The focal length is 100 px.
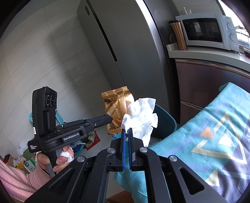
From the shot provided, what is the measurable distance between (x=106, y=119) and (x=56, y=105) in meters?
0.127

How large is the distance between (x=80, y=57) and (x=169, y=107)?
1173 mm

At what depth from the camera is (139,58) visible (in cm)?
59.0

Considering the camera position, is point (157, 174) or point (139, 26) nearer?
point (157, 174)

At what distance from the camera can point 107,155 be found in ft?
0.240

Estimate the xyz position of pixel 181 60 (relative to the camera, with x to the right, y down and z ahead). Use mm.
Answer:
(330, -282, 443)

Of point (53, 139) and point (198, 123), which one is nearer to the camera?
point (53, 139)

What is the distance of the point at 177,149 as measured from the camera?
0.150 m

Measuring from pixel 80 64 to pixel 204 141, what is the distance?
133.6 cm

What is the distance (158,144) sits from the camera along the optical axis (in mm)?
176

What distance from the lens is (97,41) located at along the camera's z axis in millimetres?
855

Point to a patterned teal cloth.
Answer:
(218,125)

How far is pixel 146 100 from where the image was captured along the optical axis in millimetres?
168

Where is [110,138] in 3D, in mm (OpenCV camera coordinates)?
(-235, 461, 1386)

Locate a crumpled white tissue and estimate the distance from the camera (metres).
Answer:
[140,115], 0.156 metres

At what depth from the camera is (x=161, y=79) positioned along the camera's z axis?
565 mm

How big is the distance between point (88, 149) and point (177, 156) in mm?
1343

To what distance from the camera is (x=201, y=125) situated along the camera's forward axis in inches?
6.22

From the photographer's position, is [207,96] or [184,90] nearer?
[207,96]
